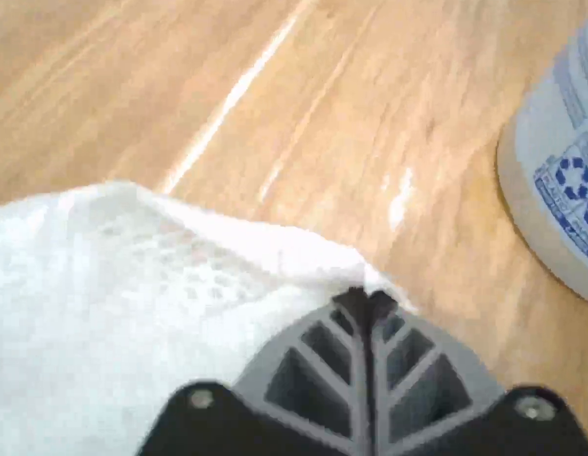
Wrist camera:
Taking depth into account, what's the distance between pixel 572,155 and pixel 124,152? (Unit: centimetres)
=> 14.0
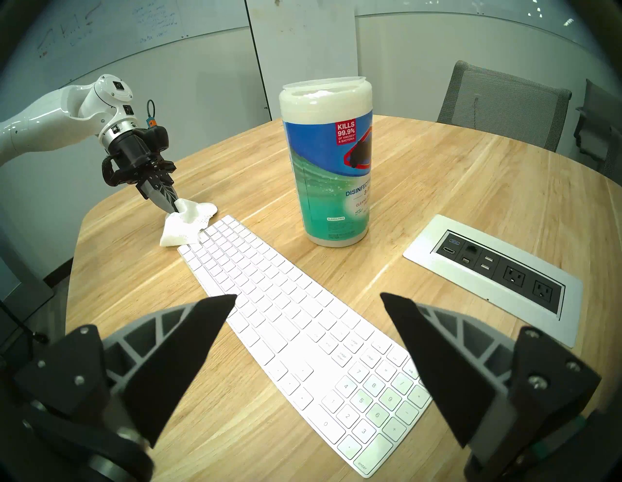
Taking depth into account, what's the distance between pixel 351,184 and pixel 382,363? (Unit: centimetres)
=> 20.1
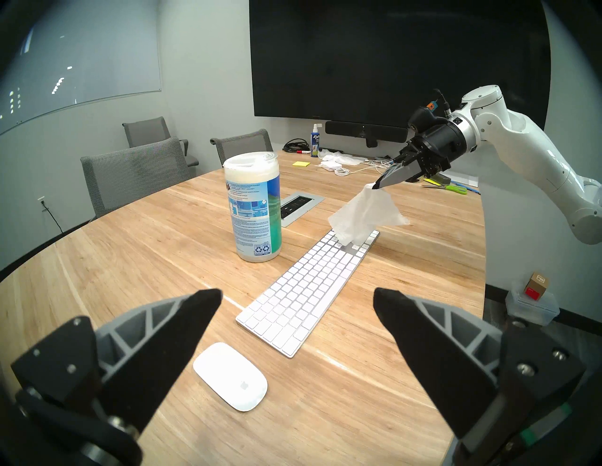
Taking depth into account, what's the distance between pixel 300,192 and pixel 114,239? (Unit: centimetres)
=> 61.8
